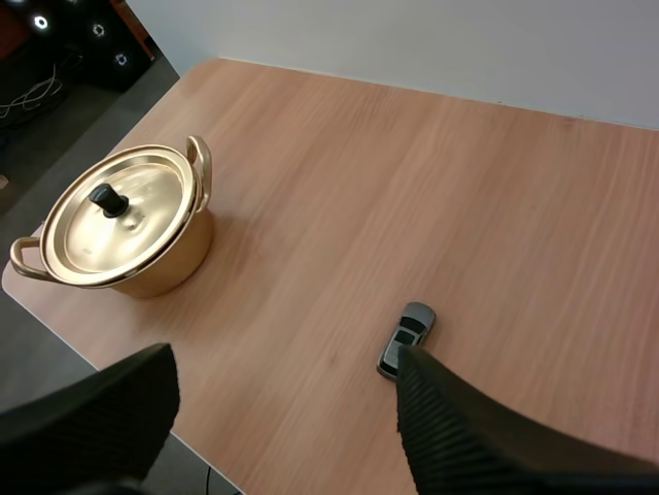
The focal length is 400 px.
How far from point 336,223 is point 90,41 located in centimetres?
223.5

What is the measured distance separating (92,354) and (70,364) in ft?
3.810

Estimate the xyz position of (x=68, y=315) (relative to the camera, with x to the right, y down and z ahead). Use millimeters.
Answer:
(-296, 71, 443)

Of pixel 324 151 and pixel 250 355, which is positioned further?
pixel 324 151

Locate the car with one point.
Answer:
(407, 338)

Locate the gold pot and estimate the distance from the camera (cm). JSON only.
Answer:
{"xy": [170, 266], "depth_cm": 38.2}

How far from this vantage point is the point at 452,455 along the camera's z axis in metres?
0.076

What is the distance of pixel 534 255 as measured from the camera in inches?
13.40

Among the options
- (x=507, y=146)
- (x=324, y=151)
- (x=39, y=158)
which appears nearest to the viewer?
(x=507, y=146)

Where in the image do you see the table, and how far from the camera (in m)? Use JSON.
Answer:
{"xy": [515, 206], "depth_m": 0.369}

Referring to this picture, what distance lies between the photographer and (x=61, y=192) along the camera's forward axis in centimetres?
186.3

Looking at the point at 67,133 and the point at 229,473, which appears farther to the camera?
the point at 67,133

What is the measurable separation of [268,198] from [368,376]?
230 mm

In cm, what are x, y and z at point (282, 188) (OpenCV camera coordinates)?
(-5.6, -7.2, 45.5)

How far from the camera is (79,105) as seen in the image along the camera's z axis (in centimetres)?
224.4

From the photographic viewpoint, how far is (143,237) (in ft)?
1.212

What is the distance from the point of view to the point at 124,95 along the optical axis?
2.160 metres

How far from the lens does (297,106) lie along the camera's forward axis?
1.714 ft

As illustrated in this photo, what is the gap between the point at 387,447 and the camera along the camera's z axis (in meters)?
0.296
